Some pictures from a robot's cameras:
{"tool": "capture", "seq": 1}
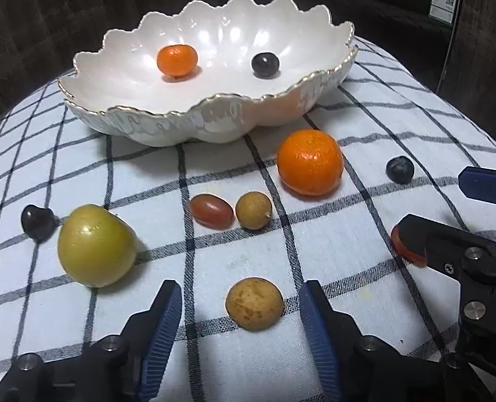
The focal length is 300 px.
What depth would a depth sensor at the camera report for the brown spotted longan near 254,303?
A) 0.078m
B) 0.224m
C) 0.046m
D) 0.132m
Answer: D
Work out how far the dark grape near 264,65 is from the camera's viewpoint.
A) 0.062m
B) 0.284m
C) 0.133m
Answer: B
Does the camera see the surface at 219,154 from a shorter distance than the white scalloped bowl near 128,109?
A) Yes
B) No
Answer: B
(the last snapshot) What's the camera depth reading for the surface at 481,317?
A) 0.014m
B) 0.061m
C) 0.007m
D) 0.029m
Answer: B
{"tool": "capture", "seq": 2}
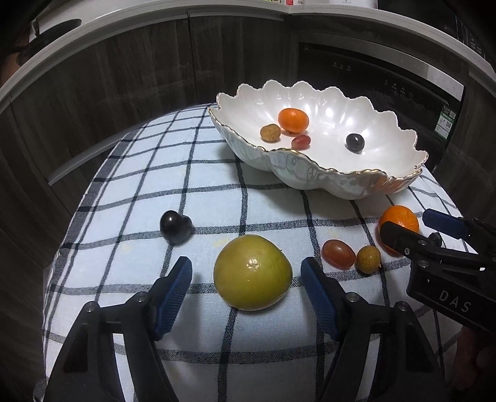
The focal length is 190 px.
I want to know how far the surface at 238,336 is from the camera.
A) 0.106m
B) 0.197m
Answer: A
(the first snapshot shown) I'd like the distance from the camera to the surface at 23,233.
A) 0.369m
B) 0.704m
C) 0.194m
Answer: C
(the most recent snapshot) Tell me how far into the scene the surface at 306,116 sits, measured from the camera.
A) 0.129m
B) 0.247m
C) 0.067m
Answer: B
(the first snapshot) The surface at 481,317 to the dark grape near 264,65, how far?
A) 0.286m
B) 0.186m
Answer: A
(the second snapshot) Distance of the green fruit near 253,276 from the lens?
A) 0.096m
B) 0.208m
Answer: A
